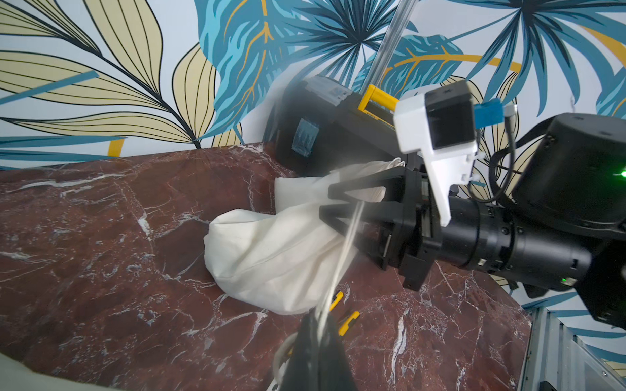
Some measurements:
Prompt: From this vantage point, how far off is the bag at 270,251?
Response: 26.1 cm

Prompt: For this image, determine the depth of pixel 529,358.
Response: 45.3 cm

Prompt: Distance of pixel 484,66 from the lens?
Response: 54.2 cm

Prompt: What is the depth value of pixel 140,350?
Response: 26.8 cm

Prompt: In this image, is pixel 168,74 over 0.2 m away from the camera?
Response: yes

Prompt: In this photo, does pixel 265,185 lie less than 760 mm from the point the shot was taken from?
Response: yes

